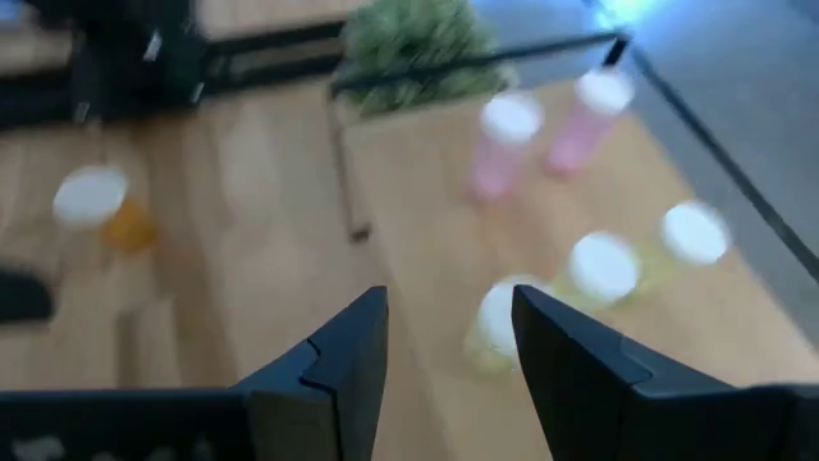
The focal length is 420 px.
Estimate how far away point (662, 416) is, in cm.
5.1
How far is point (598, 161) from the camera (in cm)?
26.0
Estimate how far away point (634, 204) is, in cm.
24.7
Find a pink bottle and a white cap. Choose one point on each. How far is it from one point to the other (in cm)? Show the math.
Pink bottle: pixel (509, 114), depth ≈ 19.2 cm
White cap: pixel (695, 229), depth ≈ 16.9 cm
Offset across the image ≈ 8.9 cm
Depth offset = 19.2 - 16.9 = 2.3 cm
Straight-line distance = √(offset across the image² + depth offset²) = √(8.9² + 2.3²) = 9.2 cm
